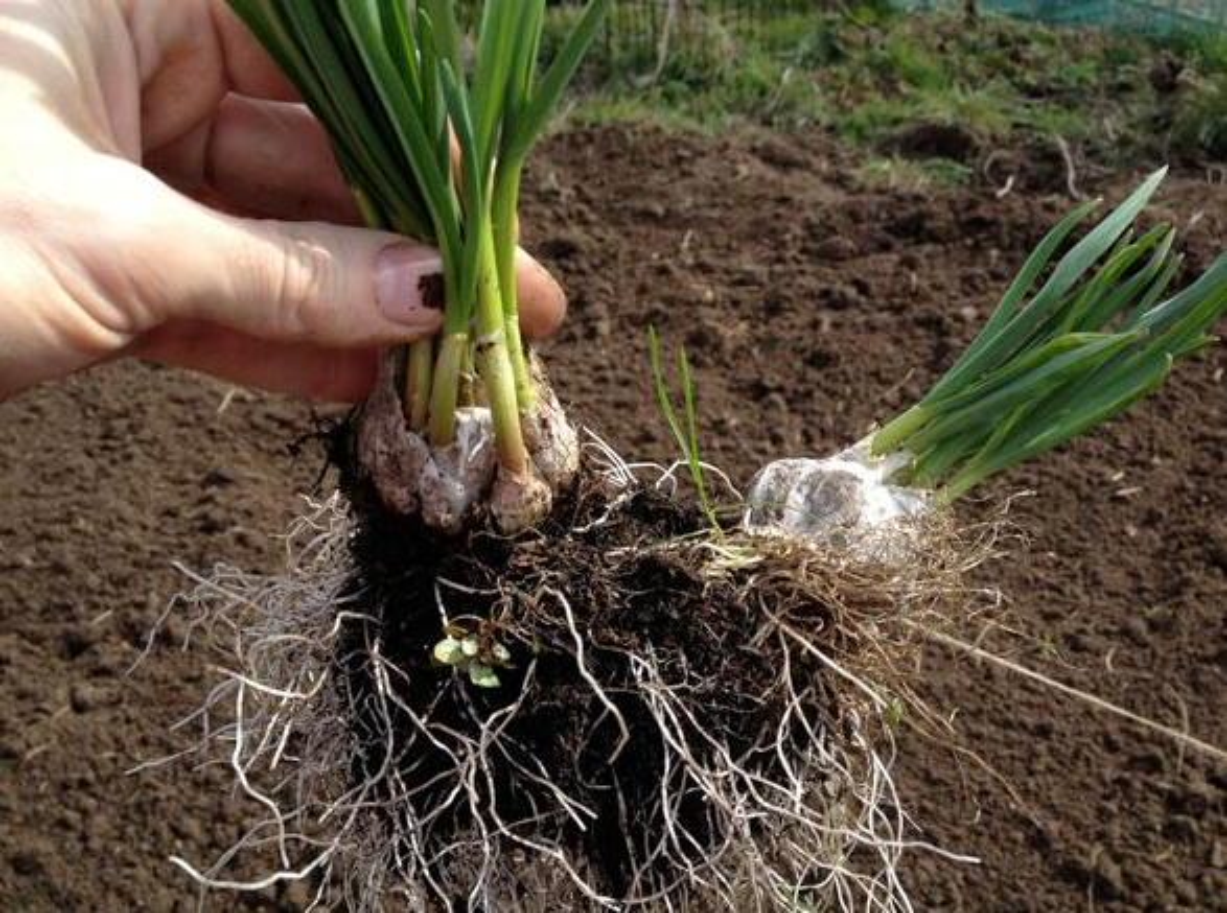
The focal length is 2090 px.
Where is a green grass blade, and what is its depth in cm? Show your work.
Position in the image: (1052, 289)
Opposite edges: (922, 400), (1165, 168)
Span in the image = √((1165 − 922)² + (400 − 168)²) = 336 px
True span ≈ 7.0 cm
Distance from the camera = focal length × true span ÷ span in the image = 2090 × 7.0 ÷ 336 = 43.5 cm
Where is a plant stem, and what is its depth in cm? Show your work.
Position in the image: (496, 358)
Opposite edges: (481, 220), (517, 475)
Span in the image = √((517 − 481)² + (475 − 220)²) = 258 px
True span ≈ 5.0 cm
Distance from the camera = focal length × true span ÷ span in the image = 2090 × 5.0 ÷ 258 = 40.5 cm
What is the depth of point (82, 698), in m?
0.60
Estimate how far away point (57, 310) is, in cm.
39.9
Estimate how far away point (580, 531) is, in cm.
43.3
